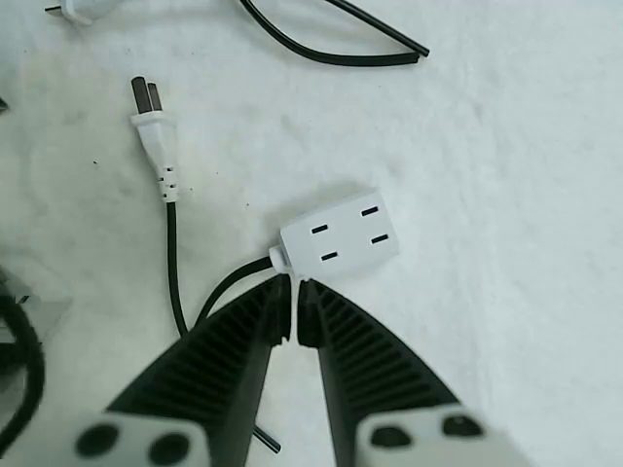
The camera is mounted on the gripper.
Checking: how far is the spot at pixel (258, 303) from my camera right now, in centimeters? About 12.0 cm.
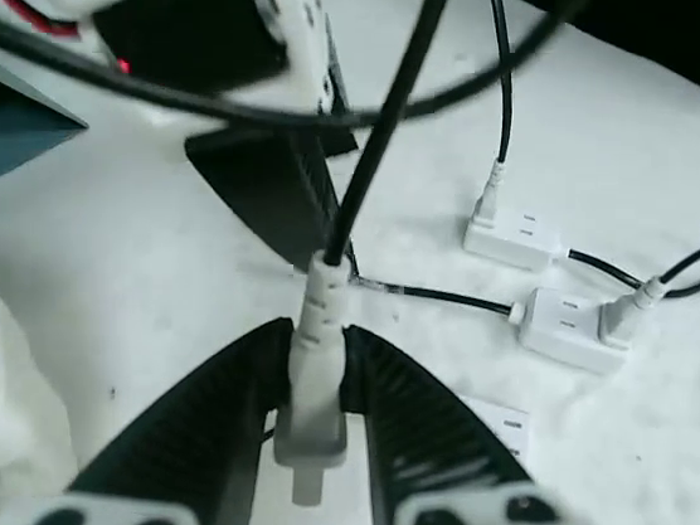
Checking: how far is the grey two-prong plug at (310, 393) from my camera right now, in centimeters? About 12.2 cm.
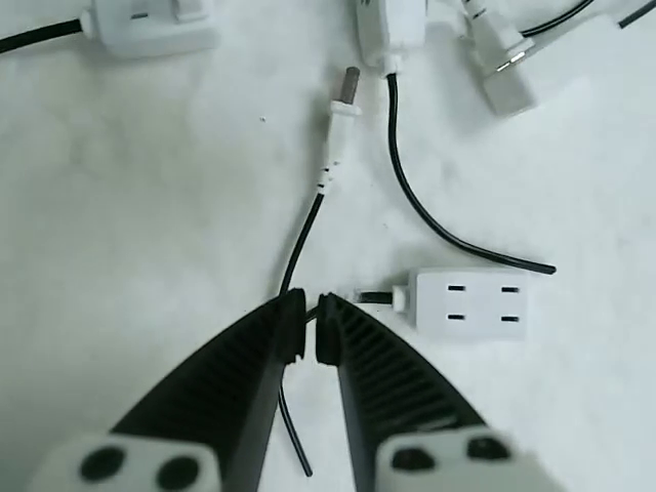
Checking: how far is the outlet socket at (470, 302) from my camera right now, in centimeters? About 19.1 cm.
